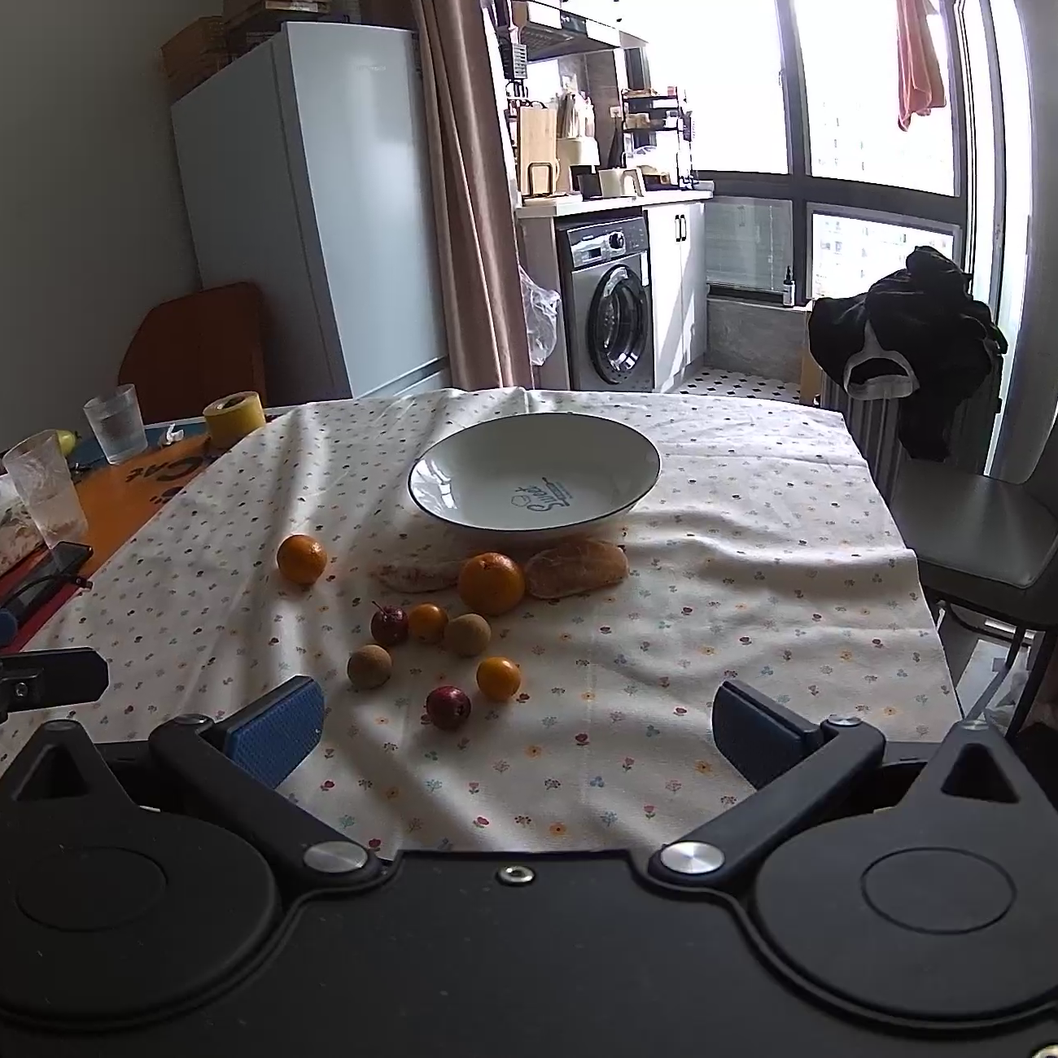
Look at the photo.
If the small orange at 491,582 and the yellow tape roll at 233,417 were towed in a line straight toward the camera, would the small orange at 491,582 be in front? Answer in JSON.
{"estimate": "yes"}
Going to the yellow tape roll at 233,417 after the small orange at 491,582, would the gripper head right or left? Answer in JSON.
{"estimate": "left"}
Assuming the small orange at 491,582 and the yellow tape roll at 233,417 were identical in real size, which would cover more pixels, the small orange at 491,582 or the yellow tape roll at 233,417? Answer in JSON.
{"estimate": "the small orange"}
